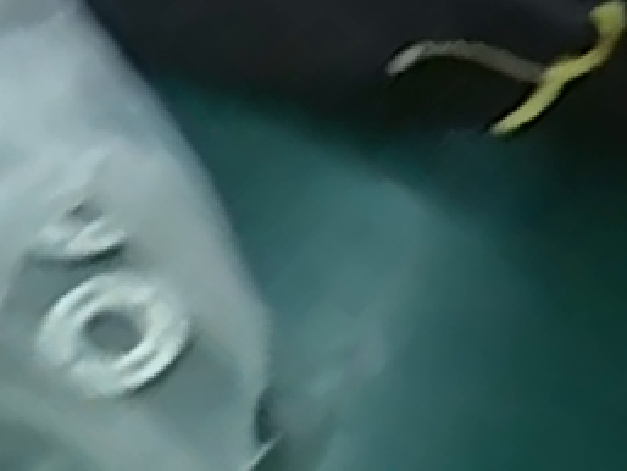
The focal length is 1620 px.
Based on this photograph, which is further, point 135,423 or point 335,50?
point 335,50

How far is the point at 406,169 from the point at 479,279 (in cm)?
4.6

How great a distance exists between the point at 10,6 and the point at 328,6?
112mm

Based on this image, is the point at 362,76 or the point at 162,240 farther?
the point at 362,76

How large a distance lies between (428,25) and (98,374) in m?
0.16

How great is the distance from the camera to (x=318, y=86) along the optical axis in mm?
587

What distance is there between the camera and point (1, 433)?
498mm

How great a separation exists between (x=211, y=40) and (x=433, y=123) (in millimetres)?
100

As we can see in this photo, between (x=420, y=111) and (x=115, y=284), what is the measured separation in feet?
0.40

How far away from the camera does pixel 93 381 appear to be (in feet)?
1.66

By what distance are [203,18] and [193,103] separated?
0.03m

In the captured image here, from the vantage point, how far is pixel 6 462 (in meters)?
0.49

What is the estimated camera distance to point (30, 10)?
0.56 metres

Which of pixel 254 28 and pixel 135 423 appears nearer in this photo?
pixel 135 423

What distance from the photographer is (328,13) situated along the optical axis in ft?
1.89

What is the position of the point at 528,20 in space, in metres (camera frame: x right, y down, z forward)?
(0.070, -0.070, 0.526)

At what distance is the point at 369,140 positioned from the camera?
0.57 meters

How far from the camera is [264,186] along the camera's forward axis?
587 millimetres

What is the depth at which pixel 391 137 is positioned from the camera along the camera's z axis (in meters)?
0.57

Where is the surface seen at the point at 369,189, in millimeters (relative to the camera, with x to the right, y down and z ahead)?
(20, -16, 571)

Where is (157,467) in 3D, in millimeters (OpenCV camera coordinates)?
(-44, 65, 466)
